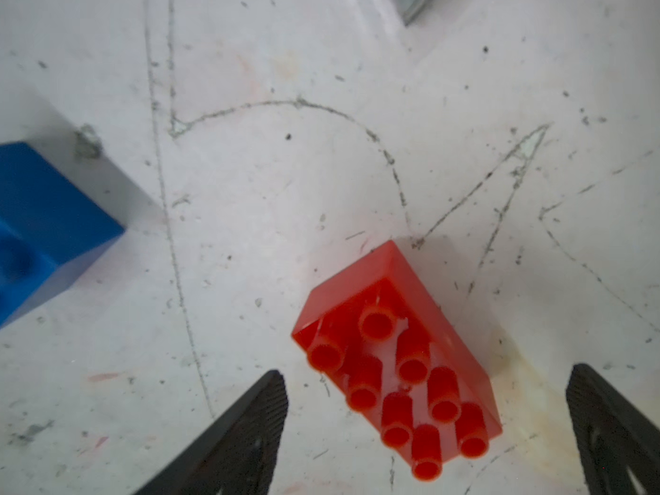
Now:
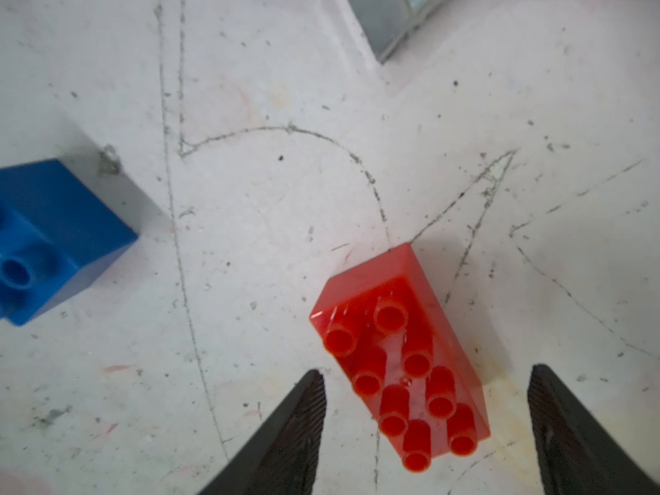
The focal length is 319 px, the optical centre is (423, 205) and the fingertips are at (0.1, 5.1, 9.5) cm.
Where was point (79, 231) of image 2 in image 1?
[54, 225]
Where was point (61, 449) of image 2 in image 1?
[44, 467]
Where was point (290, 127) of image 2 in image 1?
[299, 102]
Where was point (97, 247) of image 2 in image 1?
[76, 242]
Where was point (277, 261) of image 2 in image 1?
[285, 253]
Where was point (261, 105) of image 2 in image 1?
[265, 76]
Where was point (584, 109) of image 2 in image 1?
[623, 79]
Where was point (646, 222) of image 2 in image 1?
out of view
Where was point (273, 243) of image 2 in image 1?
[280, 233]
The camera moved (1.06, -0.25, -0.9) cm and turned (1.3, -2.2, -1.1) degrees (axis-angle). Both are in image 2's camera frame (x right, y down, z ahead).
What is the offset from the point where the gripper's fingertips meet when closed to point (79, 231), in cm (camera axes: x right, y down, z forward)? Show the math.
In image 1: (54, 225)
Lens distortion: small
Corrected for the turn = (54, 225) rotated by (-1.3, 2.2, 1.1) degrees = (81, 225)
Parallax in y = 225 - 231 = -6 px, too small to triangulate
Estimated depth ≈ 9.1 cm
Right of the camera = (x - centre x) * depth / focal length = (79 - 423) * 9.1 / 319 = -9.8 cm
Down from the camera = (y - centre y) * depth / focal length = (231 - 205) * 9.1 / 319 = 0.7 cm
Offset = (right, down, depth) - fingertips = (-9.8, 0.7, 9.1) - (0.1, 5.1, 9.5) = (-9.9, -4.4, -0.4) cm
Between the fingers? no
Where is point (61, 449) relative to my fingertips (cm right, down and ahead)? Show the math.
In image 1: (44, 467)
Lens distortion: small
Corrected for the turn = (44, 467) rotated by (-1.3, 2.2, 1.1) degrees = (61, 460)
Parallax in y = 460 - 449 = 11 px
Pixels from centre = 460 - 205 = 255 px
Depth = (focal length * move down - pixels from centre * move ahead) / parallax = (319 * (-0.25) - 255 * (-0.9)) / 11 = (-79.75 - (-229.5)) / 11 = 149.75 / 11 = 13.6 cm
Right of the camera ≈ -15.5 cm
Down from the camera ≈ 9.8 cm
Offset = (right, down, depth) - fingertips = (-15.5, 9.8, 13.6) - (0.1, 5.1, 9.5) = (-15.6, 4.7, 4.1) cm
Between the fingers? no
